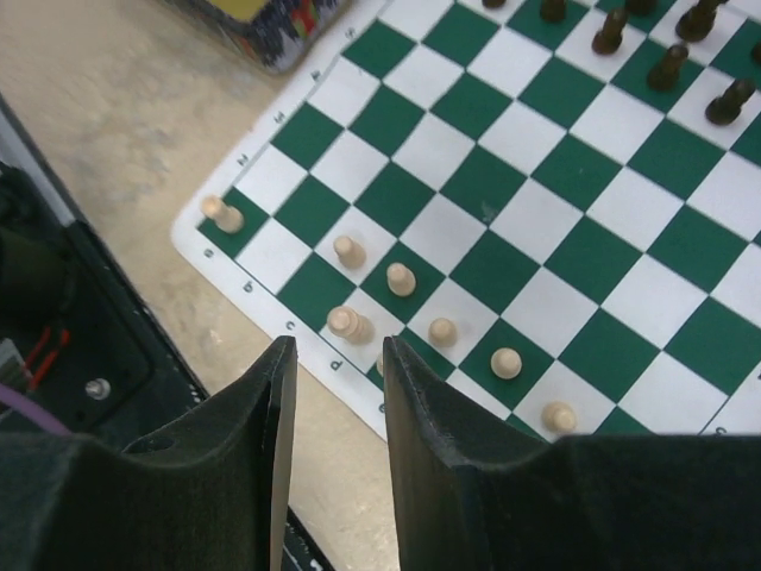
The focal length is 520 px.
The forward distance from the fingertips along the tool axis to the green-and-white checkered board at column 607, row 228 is 12 centimeters.
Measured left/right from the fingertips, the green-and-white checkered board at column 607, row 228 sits 15 centimeters to the right.
